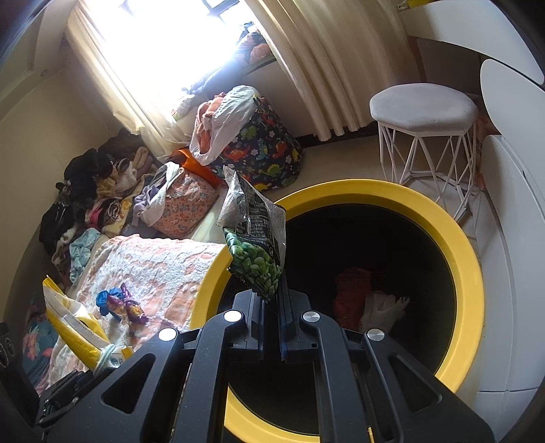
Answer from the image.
> Find the distance between the surface at [211, 96] and the camera. In cm, please. A rough figure will do.
120 centimeters
> Which is nearer to the camera, would you say: the surface at [295, 262] or the surface at [392, 217]?
the surface at [392, 217]
> please estimate depth for the surface at [209, 277]
In cm, please. A rough figure will do.
23 centimeters
> i need the depth for the surface at [362, 146]
In cm, please. A rough figure will do.
109 centimeters
> How far from the camera would you say the surface at [138, 263] is in cm? A rough figure will do.
40 centimeters
